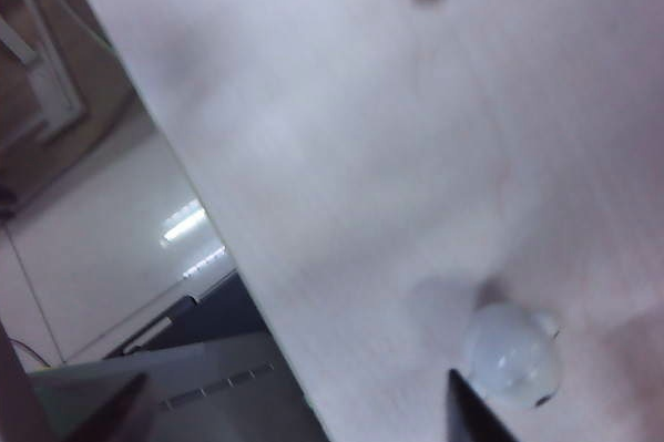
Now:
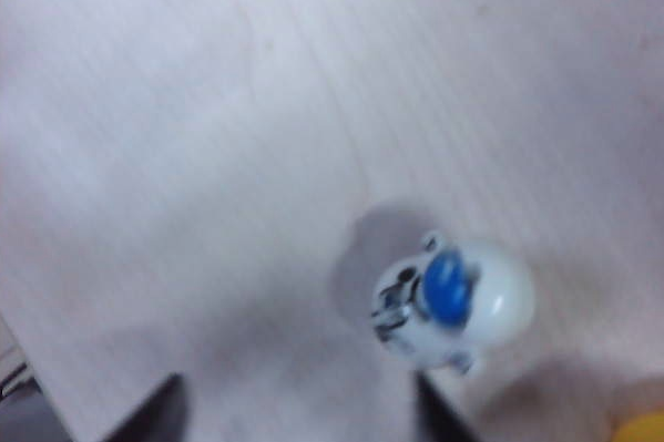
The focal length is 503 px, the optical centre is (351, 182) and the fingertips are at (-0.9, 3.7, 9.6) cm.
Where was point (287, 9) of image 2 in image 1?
[450, 27]
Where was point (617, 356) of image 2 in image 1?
out of view
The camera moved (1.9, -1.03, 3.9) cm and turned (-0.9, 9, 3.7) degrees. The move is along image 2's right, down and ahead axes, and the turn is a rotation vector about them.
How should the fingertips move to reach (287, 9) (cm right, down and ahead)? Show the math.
Same point in image 1: (450, 27)
Lens distortion: small
Corrected for the turn = (450, 27) rotated by (0.9, -9, -3.7) degrees = (360, 17)
Disparity in x = 360 - 287 = 73 px
Pixels from centre = 360 - 351 = 9 px
Depth = (focal length * move right - pixels from centre * move ahead) / disparity = (503 * 1.9 - 9 * 3.9) / 73 = (955.7 - 35.1) / 73 = 920.6 / 73 = 12.6 cm
Right of the camera = (x - centre x) * depth / focal length = (287 - 351) * 12.6 / 503 = -1.6 cm
Down from the camera = (y - centre y) * depth / focal length = (9 - 182) * 12.6 / 503 = -4.3 cm
Offset = (right, down, depth) - fingertips = (-1.6, -4.3, 12.6) - (-0.9, 3.7, 9.6) = (-0.7, -8.0, 3.0) cm
Would closing now pinch that exact spot? no
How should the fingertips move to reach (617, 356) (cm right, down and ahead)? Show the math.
Same point in image 1: out of view, so can't triangulate
Estimated depth ≈ 11.4 cm
Right of the camera = (x - centre x) * depth / focal length = (617 - 351) * 11.4 / 503 = 6.0 cm
Down from the camera = (y - centre y) * depth / focal length = (356 - 182) * 11.4 / 503 = 3.9 cm
Offset = (right, down, depth) - fingertips = (6.0, 3.9, 11.4) - (-0.9, 3.7, 9.6) = (6.9, 0.2, 1.8) cm
Would closing now pinch that exact spot? no
